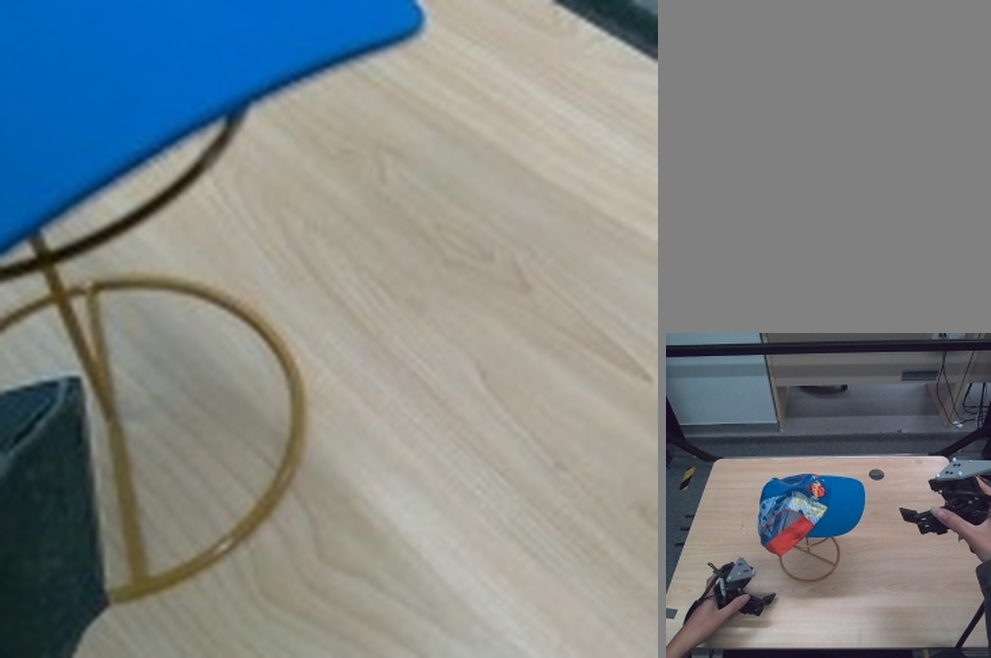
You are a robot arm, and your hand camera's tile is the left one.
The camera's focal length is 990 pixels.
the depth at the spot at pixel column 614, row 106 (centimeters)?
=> 53.6cm, roughly.
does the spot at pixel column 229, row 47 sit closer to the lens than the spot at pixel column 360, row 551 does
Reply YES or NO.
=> YES
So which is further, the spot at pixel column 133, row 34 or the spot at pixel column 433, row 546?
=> The spot at pixel column 433, row 546 is the more distant one.
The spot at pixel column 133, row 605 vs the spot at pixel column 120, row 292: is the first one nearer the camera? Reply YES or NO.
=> YES
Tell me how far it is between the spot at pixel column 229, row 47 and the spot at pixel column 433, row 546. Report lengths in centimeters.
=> That's roughly 24.5cm.
